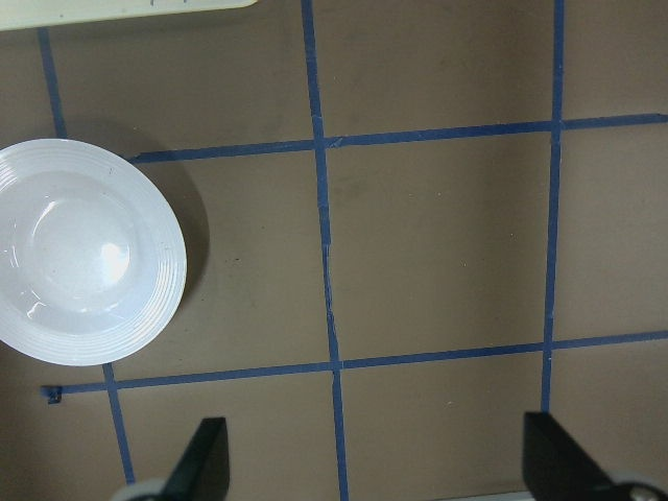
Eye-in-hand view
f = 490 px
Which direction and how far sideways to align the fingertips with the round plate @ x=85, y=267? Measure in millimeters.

left by 265mm

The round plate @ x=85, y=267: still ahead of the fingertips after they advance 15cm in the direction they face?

yes

